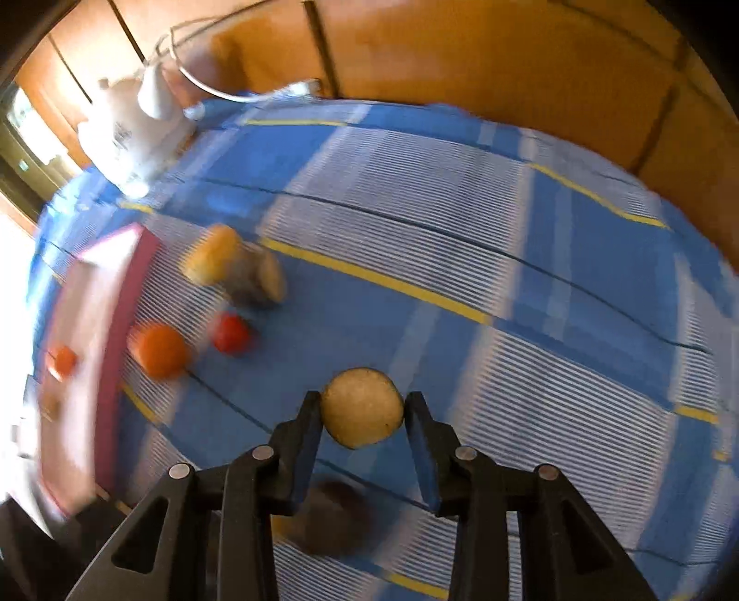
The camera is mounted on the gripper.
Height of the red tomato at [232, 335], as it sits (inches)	0.7
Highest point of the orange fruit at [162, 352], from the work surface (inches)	1.5
